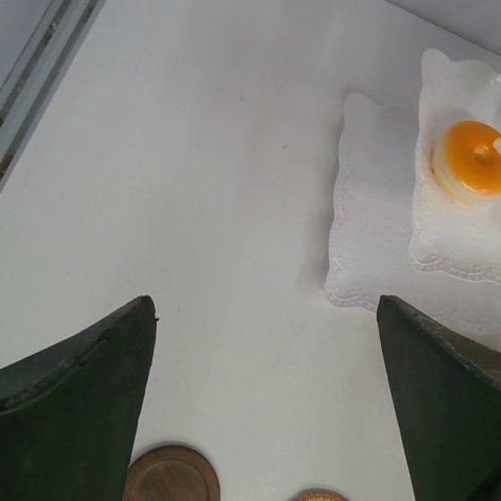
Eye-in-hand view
Should someone push the orange donut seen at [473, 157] leftward, as the camera sees it, to bring it within the gripper's reach? -> yes
If the hand sits mid-frame, which side of it, left or right, has less room to spare because of the orange donut? -> right
